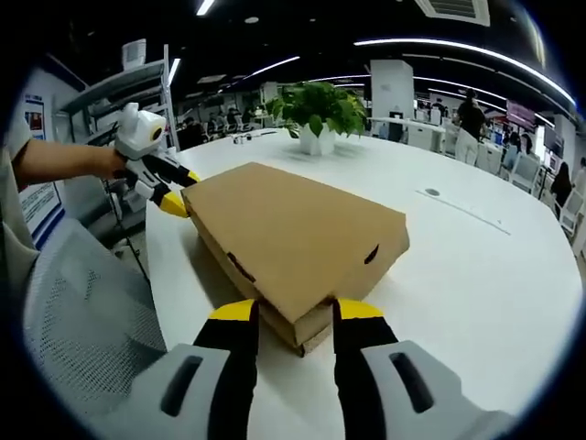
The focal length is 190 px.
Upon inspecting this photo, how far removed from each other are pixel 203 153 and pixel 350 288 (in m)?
1.181

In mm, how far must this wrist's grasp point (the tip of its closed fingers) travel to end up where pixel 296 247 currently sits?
37

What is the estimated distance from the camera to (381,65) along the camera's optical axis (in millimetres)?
3757

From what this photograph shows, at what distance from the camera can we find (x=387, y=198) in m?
0.393

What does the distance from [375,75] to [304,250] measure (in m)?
6.052

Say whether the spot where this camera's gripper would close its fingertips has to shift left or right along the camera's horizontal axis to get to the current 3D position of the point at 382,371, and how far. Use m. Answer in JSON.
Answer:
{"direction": "right", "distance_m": 0.018}

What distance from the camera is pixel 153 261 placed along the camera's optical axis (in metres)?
0.270

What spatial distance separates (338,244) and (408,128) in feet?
10.553

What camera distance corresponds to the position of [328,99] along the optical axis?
0.560 m

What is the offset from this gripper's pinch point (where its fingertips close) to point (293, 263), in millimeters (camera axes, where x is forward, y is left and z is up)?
(1, 12, 23)

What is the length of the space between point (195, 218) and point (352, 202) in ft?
0.606

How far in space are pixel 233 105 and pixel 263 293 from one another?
680.9cm

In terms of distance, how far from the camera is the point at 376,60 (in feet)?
12.268

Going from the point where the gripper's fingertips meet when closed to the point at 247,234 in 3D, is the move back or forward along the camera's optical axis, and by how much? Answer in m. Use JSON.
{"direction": "forward", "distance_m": 0.035}

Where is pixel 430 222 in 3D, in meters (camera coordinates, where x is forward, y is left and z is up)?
(0.303, -0.262, -0.011)

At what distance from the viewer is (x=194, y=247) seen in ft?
0.989

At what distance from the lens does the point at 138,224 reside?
72.47 inches

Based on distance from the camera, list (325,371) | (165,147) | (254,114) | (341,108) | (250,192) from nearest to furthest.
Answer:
1. (325,371)
2. (250,192)
3. (341,108)
4. (165,147)
5. (254,114)

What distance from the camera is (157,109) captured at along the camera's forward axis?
1.409m

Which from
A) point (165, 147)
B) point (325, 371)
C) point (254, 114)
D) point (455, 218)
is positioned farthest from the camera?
point (254, 114)

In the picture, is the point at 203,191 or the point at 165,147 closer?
the point at 203,191

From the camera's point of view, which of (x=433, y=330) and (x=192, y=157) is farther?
(x=192, y=157)

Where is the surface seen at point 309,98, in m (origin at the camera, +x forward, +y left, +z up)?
(0.554, -0.053, 0.391)

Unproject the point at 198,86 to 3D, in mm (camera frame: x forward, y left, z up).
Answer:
(4663, 3119, 4228)

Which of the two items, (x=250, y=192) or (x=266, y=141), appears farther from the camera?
(x=266, y=141)

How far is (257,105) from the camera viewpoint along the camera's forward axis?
17.756 feet

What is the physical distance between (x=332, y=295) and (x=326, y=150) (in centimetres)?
68.0
